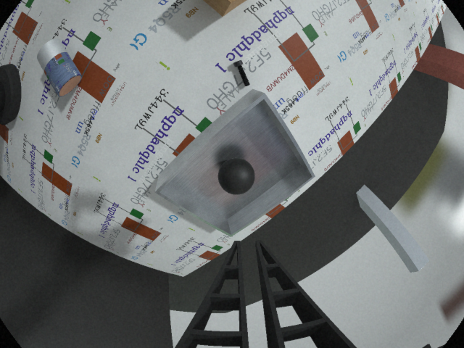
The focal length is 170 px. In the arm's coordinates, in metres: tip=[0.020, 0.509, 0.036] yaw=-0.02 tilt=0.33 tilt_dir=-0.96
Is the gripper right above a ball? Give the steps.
Ball: pixel (236, 176)
Where the gripper would land: (217, 147)
Gap right in the picture ≈ 0.014 m
Gap up in the picture ≈ -0.016 m
Picture right, in the arm's axes = (cos(yaw), sin(yaw)) = (cos(-0.02), sin(-0.02)) = (1.000, -0.020)
Picture up, in the arm's axes = (-sin(yaw), cos(yaw)) = (0.020, 1.000)
Move = gap right · picture right + gap up · picture up = 0.014 · (1.000, -0.020) + (-0.016) · (0.020, 1.000) = (0.014, -0.016) m
New position = tip + move = (0.020, 0.509) + (0.014, -0.016) = (0.034, 0.493) m
Distance to move = √(0.014² + (-0.016)²) = 0.021 m
Lined up (within 0.02 m)? 0.021 ≥ 0.02, so no
